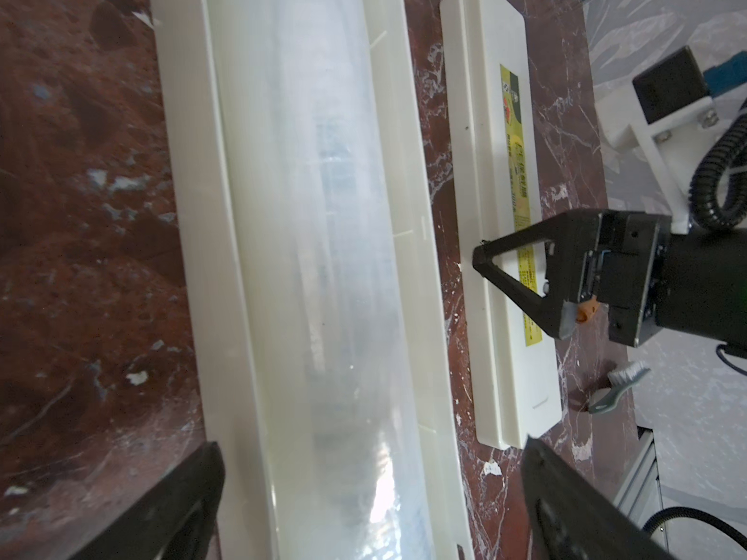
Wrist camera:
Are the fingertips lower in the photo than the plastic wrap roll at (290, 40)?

Yes

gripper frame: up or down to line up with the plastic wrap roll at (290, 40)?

up

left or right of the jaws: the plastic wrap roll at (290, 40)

left

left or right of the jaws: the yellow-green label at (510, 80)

right

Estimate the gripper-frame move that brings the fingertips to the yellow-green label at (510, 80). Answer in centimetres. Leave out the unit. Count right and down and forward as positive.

[11.9, -10.3, 24.9]

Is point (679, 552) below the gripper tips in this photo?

Yes

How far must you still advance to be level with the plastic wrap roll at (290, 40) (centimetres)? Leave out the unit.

8.9

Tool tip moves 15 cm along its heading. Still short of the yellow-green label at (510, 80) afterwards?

Yes

